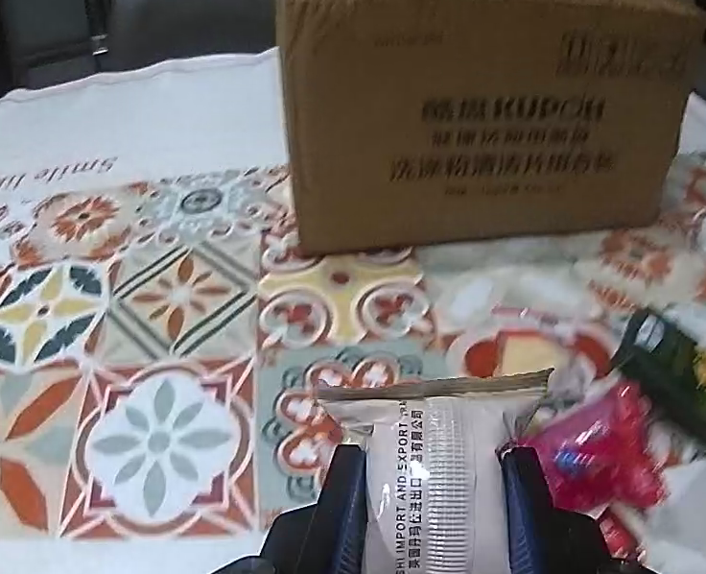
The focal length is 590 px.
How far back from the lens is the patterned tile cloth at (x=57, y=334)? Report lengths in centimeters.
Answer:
30.7 centimeters
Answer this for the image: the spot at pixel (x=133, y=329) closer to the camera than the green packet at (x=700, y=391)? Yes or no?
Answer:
no
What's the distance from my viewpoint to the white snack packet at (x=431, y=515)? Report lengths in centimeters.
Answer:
10.4 centimeters
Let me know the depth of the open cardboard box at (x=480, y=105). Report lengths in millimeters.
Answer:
288 millimeters
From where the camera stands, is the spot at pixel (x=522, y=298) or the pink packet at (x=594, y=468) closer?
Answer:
the pink packet at (x=594, y=468)
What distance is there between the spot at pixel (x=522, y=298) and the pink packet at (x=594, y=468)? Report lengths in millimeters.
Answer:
131 millimeters
